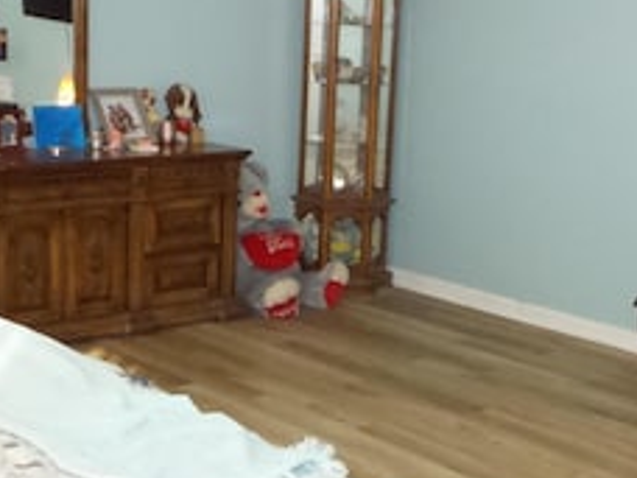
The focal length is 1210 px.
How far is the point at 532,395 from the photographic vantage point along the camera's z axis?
4648 millimetres

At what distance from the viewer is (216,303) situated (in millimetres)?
5567

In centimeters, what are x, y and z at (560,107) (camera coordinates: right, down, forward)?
(110, -60, 552)

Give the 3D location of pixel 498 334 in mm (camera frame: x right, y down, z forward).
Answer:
(818, 430, 5524)

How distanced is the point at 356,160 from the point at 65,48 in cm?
162

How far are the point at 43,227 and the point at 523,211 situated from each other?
7.38 feet

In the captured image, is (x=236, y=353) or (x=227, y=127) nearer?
(x=236, y=353)

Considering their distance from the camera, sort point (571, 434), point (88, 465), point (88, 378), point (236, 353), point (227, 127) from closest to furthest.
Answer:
1. point (88, 465)
2. point (88, 378)
3. point (571, 434)
4. point (236, 353)
5. point (227, 127)

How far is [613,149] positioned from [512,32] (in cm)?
77

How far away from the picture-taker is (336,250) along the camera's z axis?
617cm

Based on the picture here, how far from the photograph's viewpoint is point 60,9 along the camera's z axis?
531cm

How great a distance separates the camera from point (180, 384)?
15.1ft

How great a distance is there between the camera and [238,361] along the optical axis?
492cm

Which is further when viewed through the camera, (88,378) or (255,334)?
(255,334)

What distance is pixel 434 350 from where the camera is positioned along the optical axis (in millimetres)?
5199

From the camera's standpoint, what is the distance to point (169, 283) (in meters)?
5.41

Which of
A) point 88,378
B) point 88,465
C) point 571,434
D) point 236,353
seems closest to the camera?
point 88,465

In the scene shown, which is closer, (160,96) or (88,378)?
(88,378)

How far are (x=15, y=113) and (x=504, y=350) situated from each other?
2.35 meters

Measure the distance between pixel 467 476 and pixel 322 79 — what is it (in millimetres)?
2754

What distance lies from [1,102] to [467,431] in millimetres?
2485

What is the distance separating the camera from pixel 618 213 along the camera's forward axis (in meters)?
5.35

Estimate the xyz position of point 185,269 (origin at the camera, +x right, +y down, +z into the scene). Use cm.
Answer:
(-60, 14, 545)
